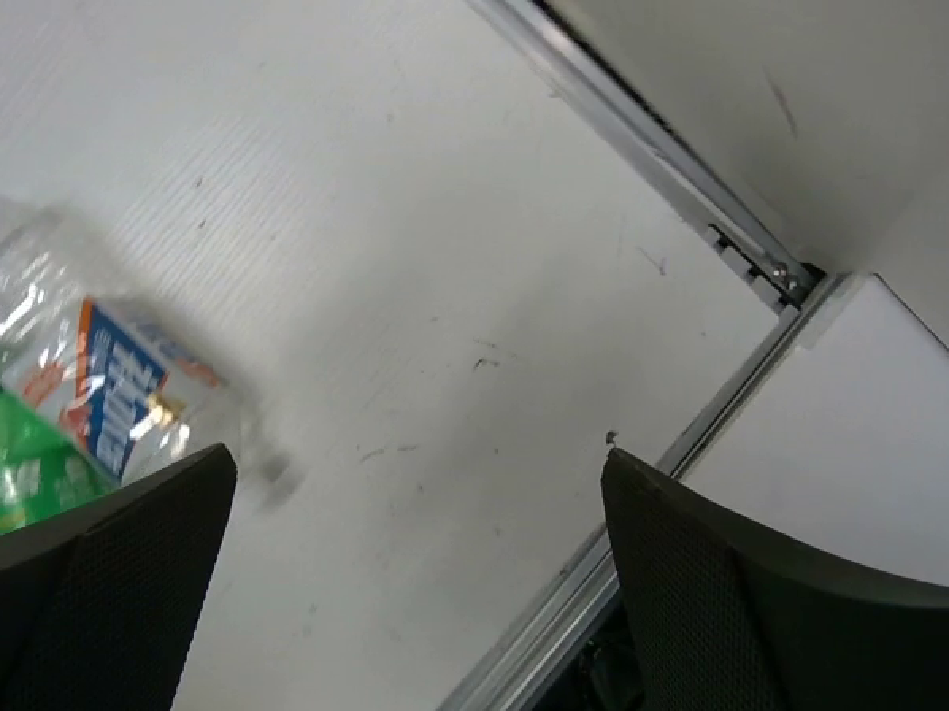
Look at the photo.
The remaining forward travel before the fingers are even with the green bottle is 71 millimeters.
